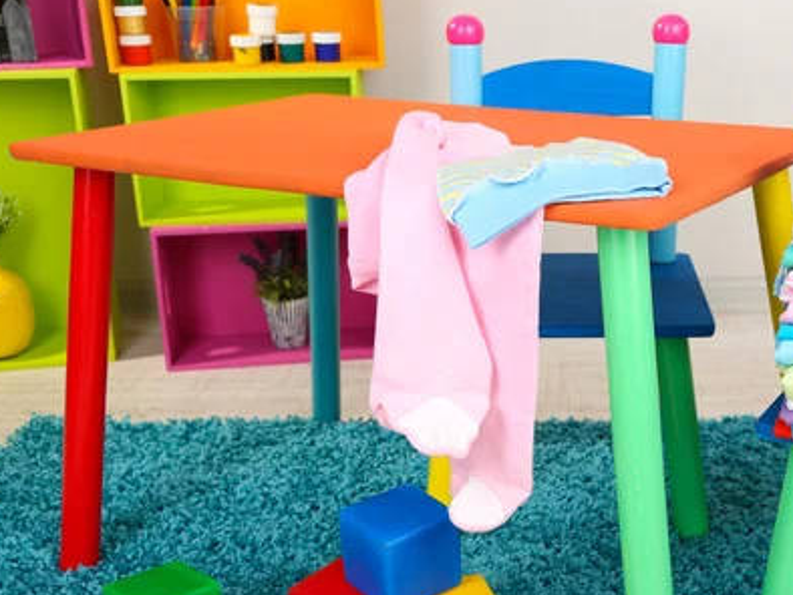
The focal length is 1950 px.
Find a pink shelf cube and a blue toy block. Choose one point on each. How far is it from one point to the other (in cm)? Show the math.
Pink shelf cube: pixel (232, 302), depth: about 252.0 cm
Blue toy block: pixel (399, 549), depth: about 149.5 cm
Difference in the image plane: about 39.0 cm
Depth difference = 252.0 - 149.5 = 102.5 cm
Total distance = sqrt(difference in the image plane^2 + depth difference^2) = sqrt(39.0^2 + 102.5^2) = 109.7 cm
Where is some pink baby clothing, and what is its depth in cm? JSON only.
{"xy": [449, 320], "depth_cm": 138.1}
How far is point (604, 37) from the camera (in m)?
2.498
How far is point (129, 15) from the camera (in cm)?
226.8
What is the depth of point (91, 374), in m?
1.696
